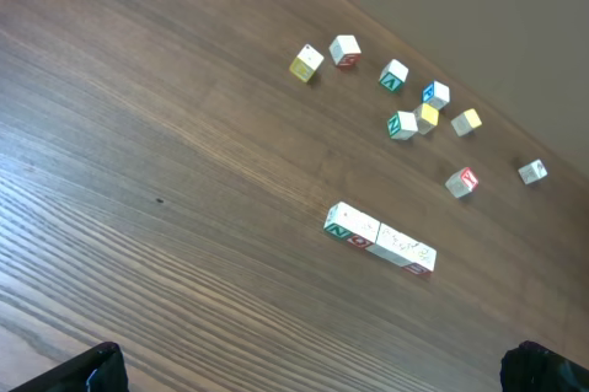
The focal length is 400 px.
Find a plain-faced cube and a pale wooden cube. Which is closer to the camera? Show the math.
Plain-faced cube: at (466, 122), depth ≈ 64.3 cm
Pale wooden cube: at (347, 53), depth ≈ 56.6 cm
Compare the depths: 56.6 < 64.3
Closer to the camera: pale wooden cube
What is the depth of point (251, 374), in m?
0.401
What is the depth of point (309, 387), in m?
0.422
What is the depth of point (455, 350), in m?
0.522
